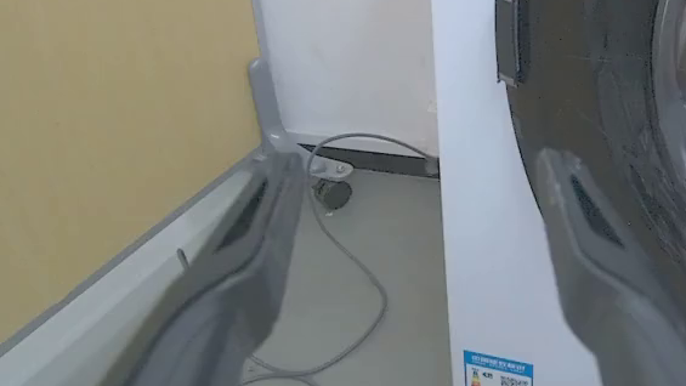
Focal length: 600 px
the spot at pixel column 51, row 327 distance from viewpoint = 875 millimetres
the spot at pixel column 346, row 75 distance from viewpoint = 1105 millimetres
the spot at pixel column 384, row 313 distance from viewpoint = 863 millimetres
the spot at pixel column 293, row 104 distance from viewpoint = 1196 millimetres
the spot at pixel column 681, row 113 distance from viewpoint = 391 millimetres
